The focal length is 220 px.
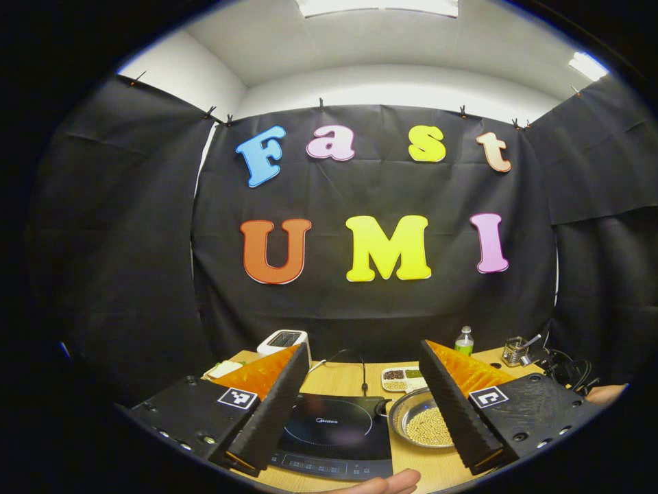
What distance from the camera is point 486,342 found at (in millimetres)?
653

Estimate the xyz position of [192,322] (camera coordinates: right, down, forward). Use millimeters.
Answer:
(-615, 356, 769)

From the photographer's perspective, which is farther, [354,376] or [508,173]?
[508,173]

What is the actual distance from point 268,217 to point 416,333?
802 millimetres

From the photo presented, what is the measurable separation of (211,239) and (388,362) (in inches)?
37.20

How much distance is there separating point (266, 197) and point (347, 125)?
0.551 metres

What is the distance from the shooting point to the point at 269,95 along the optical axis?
1079mm

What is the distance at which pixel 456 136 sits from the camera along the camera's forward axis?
817 mm

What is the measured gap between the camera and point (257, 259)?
865mm

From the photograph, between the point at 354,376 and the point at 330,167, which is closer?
the point at 354,376

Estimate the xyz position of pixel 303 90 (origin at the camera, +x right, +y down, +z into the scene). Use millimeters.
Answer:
(-220, -1095, 1033)

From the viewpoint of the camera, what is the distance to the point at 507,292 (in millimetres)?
663

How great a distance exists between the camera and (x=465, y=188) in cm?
75.8

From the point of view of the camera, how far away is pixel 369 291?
0.794 m

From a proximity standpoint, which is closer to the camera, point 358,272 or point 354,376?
point 354,376

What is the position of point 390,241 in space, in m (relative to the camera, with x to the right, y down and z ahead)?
(0.233, -0.026, 0.812)

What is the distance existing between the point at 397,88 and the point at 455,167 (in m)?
0.713

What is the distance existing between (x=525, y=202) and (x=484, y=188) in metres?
0.230

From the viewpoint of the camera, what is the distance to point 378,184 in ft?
2.828

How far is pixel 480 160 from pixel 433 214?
0.409 m

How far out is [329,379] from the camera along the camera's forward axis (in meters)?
0.587
